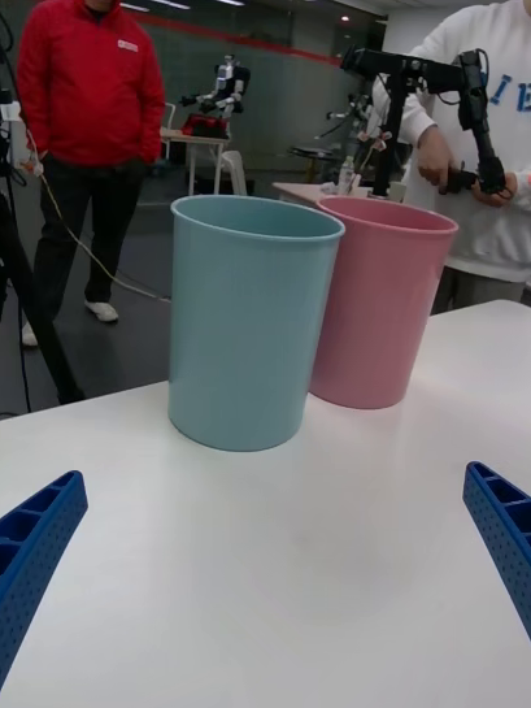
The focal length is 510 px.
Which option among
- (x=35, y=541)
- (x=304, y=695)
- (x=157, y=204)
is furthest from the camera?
(x=157, y=204)

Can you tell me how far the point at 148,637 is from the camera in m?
0.309

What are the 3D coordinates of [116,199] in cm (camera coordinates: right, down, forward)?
(-57.3, -59.4, 195.1)

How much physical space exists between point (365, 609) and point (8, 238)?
673 millimetres

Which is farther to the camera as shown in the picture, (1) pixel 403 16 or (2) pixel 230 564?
(1) pixel 403 16

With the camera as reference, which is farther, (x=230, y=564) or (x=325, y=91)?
(x=325, y=91)

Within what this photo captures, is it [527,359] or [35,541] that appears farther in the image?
[527,359]

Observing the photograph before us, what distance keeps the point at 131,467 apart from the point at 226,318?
15.1 cm

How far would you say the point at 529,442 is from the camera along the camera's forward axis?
0.565 m

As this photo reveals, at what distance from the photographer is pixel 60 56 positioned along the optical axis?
1607mm

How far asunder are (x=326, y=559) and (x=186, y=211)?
0.308 m

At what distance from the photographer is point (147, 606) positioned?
1.071ft

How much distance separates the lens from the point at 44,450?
1.444ft

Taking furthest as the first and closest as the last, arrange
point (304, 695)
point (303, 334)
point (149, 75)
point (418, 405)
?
point (149, 75) > point (418, 405) > point (303, 334) > point (304, 695)

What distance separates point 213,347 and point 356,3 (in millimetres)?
5876

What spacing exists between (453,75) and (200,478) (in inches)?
36.05

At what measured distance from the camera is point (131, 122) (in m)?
1.799

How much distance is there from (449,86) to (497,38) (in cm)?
18.8

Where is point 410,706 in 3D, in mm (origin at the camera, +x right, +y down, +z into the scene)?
(85, 204, 298)

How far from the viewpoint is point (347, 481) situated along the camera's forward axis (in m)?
0.459

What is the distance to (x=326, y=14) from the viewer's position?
5.108 meters

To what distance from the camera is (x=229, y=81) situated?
3370 millimetres

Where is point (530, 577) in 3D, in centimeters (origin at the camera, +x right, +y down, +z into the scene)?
(5.9, 5.0, 11.3)
